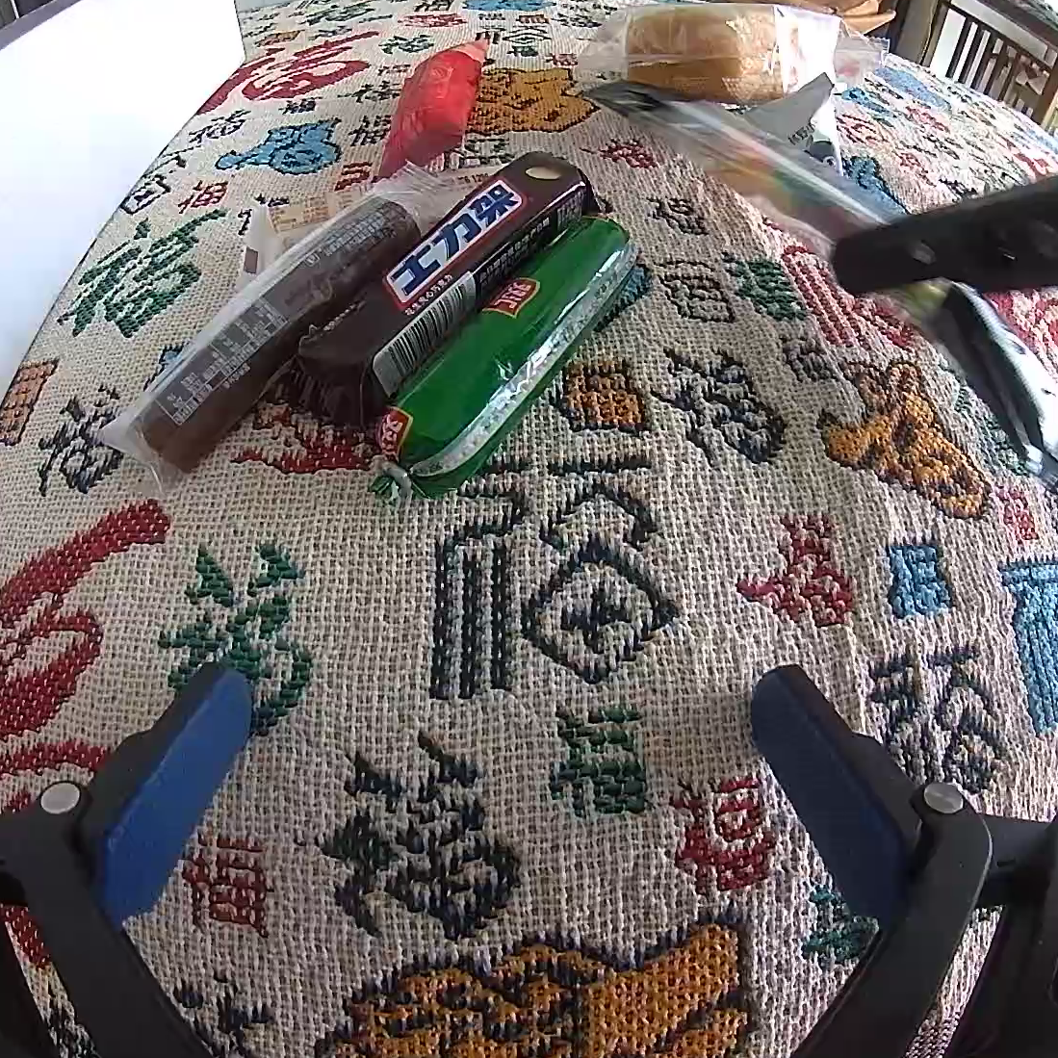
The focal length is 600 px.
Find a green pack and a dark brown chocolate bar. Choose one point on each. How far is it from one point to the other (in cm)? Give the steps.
Green pack: at (481, 382), depth: about 12.4 cm
Dark brown chocolate bar: at (353, 365), depth: about 13.1 cm
Gap across the image: about 3.0 cm
Depth gap = 13.1 - 12.4 = 0.7 cm
Total distance = sqrt(gap across the image^2 + depth gap^2) = sqrt(3.0^2 + 0.7^2) = 3.1 cm
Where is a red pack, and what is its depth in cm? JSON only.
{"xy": [439, 95], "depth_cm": 18.9}
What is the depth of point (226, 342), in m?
0.131
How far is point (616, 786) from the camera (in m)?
0.103
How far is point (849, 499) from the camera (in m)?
0.132
